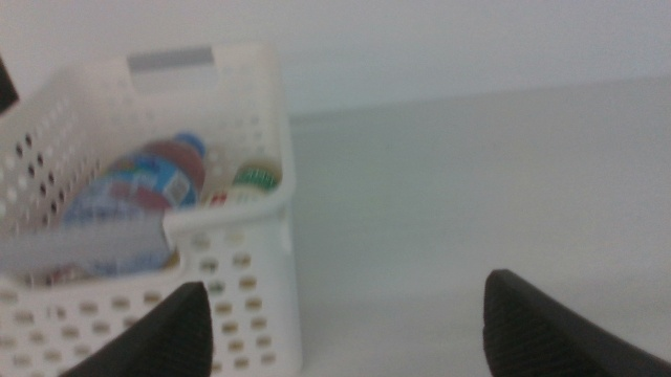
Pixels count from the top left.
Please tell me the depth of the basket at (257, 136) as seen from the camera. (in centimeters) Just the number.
46.4

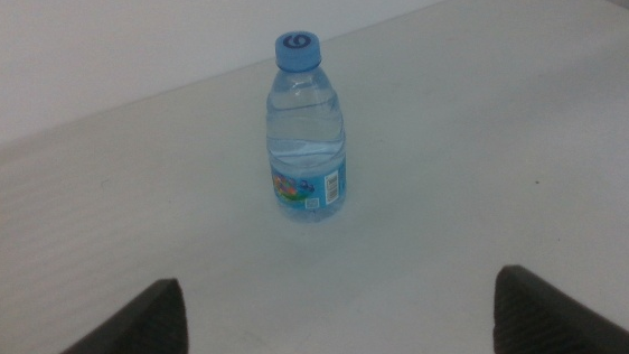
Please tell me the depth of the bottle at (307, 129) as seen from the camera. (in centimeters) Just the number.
38.7

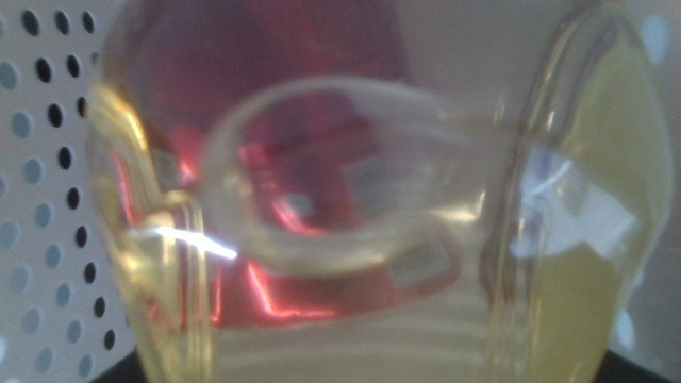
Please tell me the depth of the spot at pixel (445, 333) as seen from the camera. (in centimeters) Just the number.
11.7

